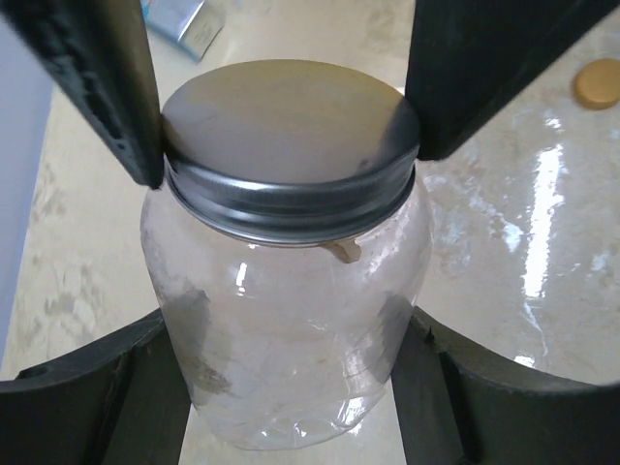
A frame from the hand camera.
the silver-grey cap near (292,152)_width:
4.5 centimetres
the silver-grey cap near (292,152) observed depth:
6.4 centimetres
